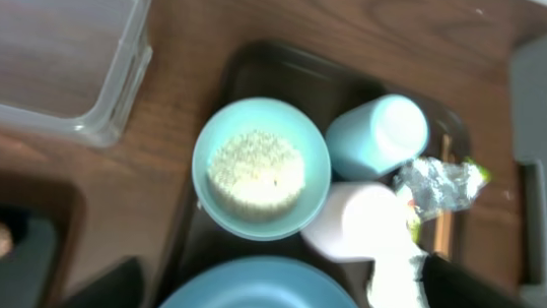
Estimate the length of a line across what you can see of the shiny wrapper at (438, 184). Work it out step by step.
True size ≈ 7.2 cm
Opposite edges: (412, 192), (482, 172)
Apparent size = sqrt((482 - 412)^2 + (192 - 172)^2) = 73 px
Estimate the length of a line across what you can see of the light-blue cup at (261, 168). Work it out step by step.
True size ≈ 12.2 cm
Opposite edges: (211, 118), (311, 219)
Apparent size = sqrt((311 - 211)^2 + (219 - 118)^2) = 142 px
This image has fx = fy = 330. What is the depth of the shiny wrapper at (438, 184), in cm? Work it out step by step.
Depth = focal length * true size / apparent size = 330 * 7.2 / 73 = 32.5 cm
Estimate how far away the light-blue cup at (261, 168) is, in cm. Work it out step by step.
Depth = focal length * true size / apparent size = 330 * 12.2 / 142 = 28.4 cm
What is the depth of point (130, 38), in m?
0.223
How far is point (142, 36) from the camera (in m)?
0.252
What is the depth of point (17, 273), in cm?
25.8
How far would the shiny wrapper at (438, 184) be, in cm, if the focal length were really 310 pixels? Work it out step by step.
Depth = focal length * true size / apparent size = 310 * 7.2 / 73 = 30.6 cm
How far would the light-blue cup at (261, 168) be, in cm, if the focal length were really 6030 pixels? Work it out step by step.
Depth = focal length * true size / apparent size = 6030 * 12.2 / 142 = 518.1 cm
